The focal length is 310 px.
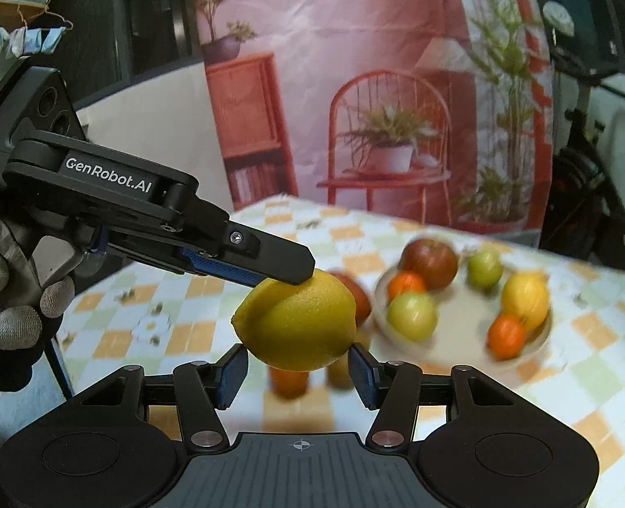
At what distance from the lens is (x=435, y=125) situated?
34.87 inches

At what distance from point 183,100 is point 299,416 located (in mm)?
1238

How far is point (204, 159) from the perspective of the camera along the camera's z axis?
1174mm

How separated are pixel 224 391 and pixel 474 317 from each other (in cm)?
27.4

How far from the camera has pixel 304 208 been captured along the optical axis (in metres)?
0.650

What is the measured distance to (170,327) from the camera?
333 millimetres

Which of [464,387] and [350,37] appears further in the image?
[350,37]

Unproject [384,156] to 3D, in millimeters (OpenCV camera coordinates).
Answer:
(228, -312, 930)

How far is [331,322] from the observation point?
0.131 metres

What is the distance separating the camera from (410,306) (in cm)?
25.6

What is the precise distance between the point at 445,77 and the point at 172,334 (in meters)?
1.018

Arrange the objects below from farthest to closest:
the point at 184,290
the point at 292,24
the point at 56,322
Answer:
the point at 292,24, the point at 184,290, the point at 56,322

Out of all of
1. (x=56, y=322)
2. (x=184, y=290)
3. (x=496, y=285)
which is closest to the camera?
(x=56, y=322)

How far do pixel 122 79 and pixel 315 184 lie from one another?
108.8cm

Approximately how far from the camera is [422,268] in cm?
30.7

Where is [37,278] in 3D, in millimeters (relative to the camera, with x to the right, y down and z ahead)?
(-134, 9, 105)

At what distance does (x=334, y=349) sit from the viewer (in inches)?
5.30

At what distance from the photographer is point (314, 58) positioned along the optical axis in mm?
776

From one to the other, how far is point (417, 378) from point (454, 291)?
271mm

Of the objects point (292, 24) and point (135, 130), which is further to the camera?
point (135, 130)

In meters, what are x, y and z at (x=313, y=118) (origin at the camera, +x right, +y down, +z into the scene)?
(0.006, -0.409, 0.863)

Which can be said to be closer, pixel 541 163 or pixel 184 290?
pixel 184 290

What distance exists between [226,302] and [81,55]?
1634mm
